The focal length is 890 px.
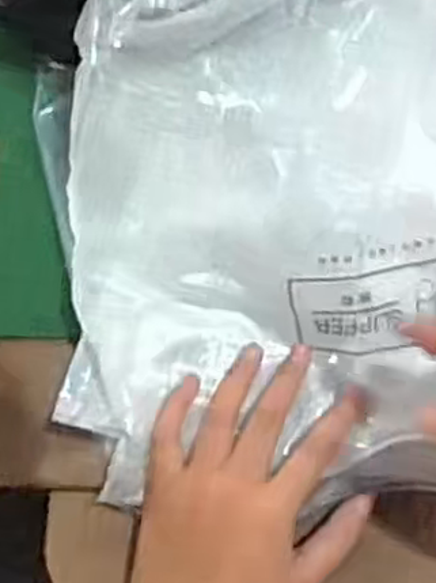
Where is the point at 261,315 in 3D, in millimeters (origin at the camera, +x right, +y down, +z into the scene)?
(24, 13, 475)

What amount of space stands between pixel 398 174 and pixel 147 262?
0.138 metres

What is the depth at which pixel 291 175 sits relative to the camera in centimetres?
44.8

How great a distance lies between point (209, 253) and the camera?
0.472 metres

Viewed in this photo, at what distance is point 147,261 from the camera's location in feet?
1.552

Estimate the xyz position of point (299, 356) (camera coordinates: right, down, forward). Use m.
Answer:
(0.044, 0.035, 0.476)

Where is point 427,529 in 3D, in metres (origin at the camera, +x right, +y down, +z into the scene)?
(0.108, 0.123, 0.450)

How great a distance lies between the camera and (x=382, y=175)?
0.447 metres

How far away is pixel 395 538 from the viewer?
45.6 cm

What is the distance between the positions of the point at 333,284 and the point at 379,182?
58 mm

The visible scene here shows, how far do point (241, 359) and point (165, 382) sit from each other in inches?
1.63

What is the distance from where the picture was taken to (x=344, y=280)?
1.492 feet

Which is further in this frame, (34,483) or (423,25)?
(34,483)

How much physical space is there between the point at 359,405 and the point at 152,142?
172mm

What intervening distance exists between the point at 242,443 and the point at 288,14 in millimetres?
213

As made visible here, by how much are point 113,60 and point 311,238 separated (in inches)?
5.15

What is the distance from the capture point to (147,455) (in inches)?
18.02

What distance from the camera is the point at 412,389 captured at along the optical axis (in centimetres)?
45.4

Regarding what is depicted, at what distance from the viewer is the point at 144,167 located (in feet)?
1.523

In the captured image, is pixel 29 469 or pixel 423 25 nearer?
pixel 423 25
